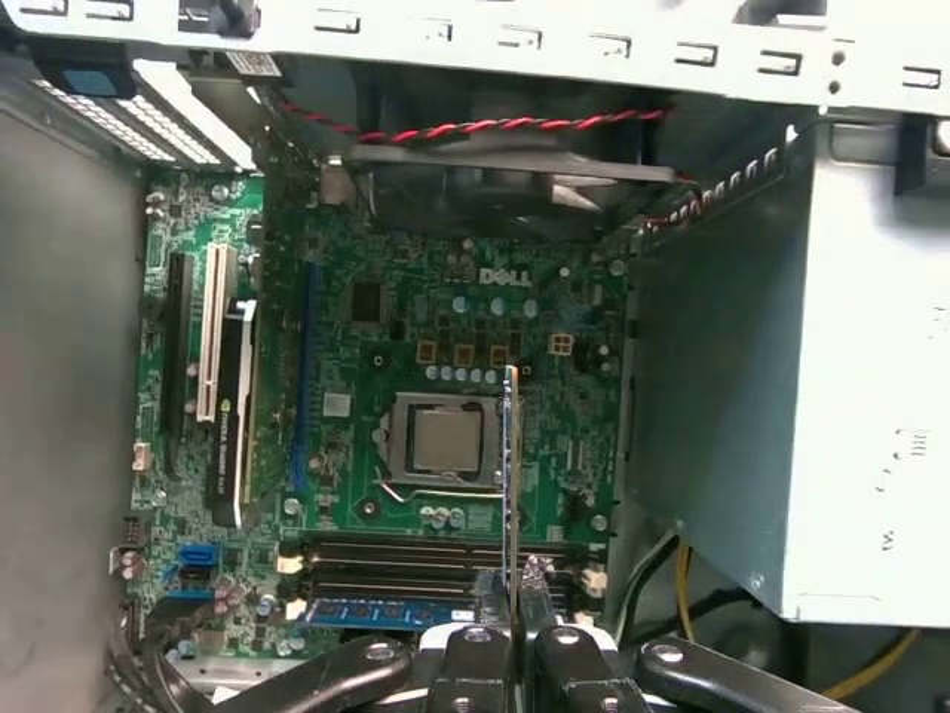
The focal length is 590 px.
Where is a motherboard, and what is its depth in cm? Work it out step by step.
Pixel: (324, 355)
Opposite edges: (136, 393), (616, 438)
Span in the image = sqrt((616 - 136)^2 + (438 - 393)^2) = 482 px
True span: about 24.5 cm
Depth = focal length * true span / span in the image = 590 * 24.5 / 482 = 30.0 cm
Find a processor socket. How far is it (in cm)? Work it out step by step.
Pixel: (440, 444)
Opposite edges: (436, 486), (441, 395)
Span in the image = sqrt((441 - 436)^2 + (486 - 395)^2) = 91 px
True span: about 4.5 cm
Depth = focal length * true span / span in the image = 590 * 4.5 / 91 = 29.2 cm
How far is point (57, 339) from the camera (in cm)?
24.0
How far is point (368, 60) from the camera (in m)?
0.14
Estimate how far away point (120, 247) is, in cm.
27.9
